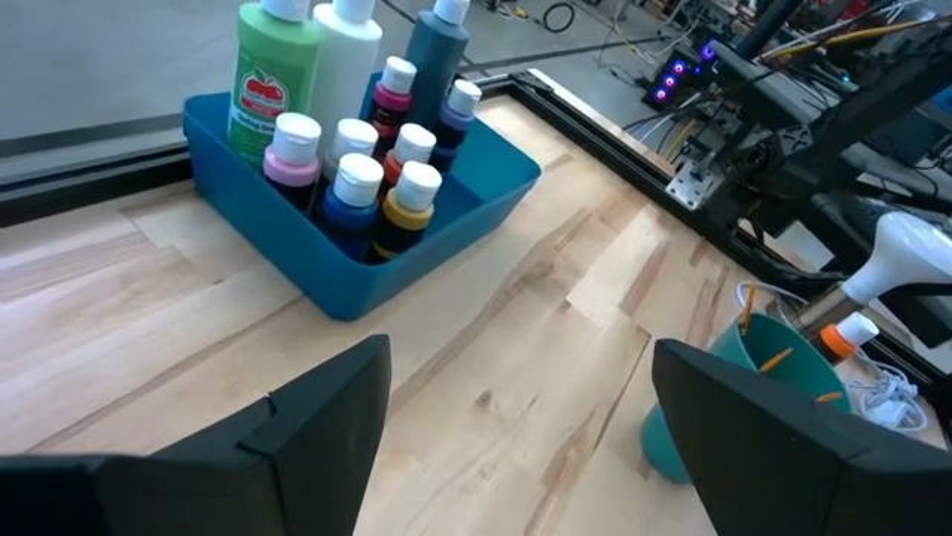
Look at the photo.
Prompt: Please report the up or down distance, in the wrist camera image, between the gripper's pointing line and the small red-orange bottle near column 411, row 149.
Response: 0.021 metres up

Prompt: Report the distance the small red-orange bottle near column 411, row 149 lies ahead of the fingertips along the gripper's heading.
Response: 0.252 metres

Prompt: How far must you still advance to be level with the purple bottle near column 457, row 112?
Response: 0.374 metres

Prompt: up or down, end-effector frame, gripper line to the purple bottle near column 457, row 112, how far
Response: 0.043 metres up

Prompt: what sideways move puts the gripper in line with the purple bottle near column 457, row 112?
Response: 0.032 metres to the left

